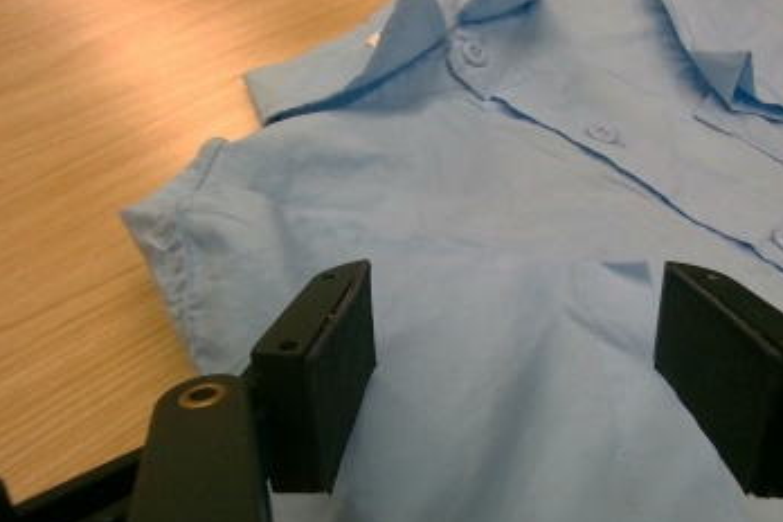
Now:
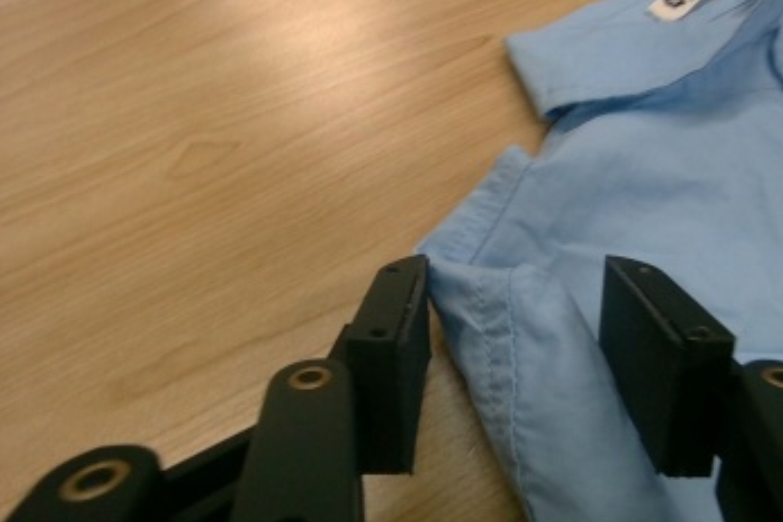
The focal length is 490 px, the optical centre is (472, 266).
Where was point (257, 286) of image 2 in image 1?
[7, 287]
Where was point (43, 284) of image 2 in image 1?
out of view
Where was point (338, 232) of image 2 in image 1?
[88, 237]
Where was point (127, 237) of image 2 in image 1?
out of view
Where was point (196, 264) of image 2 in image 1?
out of view
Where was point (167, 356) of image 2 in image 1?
out of view
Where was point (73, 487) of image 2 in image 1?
on the gripper
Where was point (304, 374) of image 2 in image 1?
on the gripper
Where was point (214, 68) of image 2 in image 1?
out of view
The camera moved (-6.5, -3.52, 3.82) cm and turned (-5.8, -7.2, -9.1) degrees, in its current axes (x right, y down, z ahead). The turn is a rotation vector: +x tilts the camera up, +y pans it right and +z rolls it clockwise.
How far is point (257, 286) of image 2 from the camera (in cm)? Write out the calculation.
Match in image 1: (7, 287)
Lens distortion: small
Corrected for the turn = (7, 287) rotated by (5.8, 7.2, 9.1) degrees = (115, 175)
Parallax in x = 115 - 257 = -142 px
Pixels from centre = 115 - 472 = -357 px
Depth = (focal length × move right - pixels from centre × move ahead) / parallax = (490 × (-6.5) - (-357) × 3.82) / (-142) = (-3185 - (-1363.74)) / (-142) = -1821.26 / (-142) = 12.8 cm
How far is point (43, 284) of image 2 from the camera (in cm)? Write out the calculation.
Match in image 1: out of view, so can't triangulate
Depth ≈ 12.3 cm
